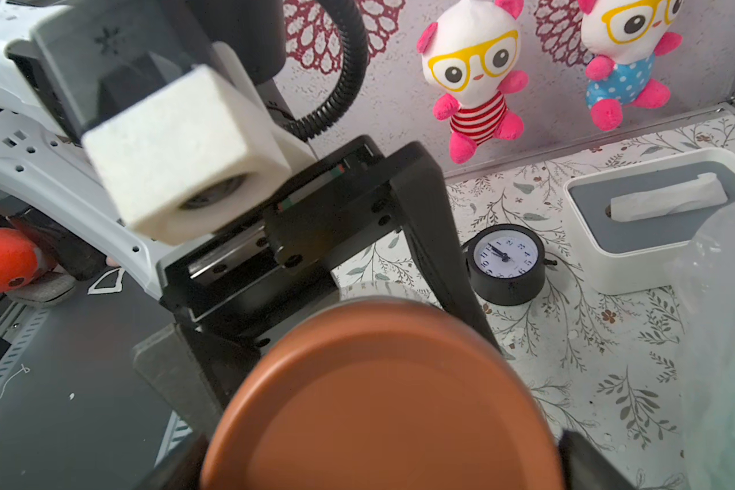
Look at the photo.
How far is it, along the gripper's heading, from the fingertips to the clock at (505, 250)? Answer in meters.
The clock at (505, 250): 0.336 meters.
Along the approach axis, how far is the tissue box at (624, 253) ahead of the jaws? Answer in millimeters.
276 millimeters.
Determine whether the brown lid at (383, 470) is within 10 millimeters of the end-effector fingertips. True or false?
False.
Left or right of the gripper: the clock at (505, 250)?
Right, judging by the image.
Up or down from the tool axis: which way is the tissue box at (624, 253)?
Move down.
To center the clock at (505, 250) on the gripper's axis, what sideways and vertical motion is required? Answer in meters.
Shift 0.139 meters right and 0.127 meters down.
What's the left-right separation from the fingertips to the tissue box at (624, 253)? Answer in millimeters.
236 millimeters right, roughly.
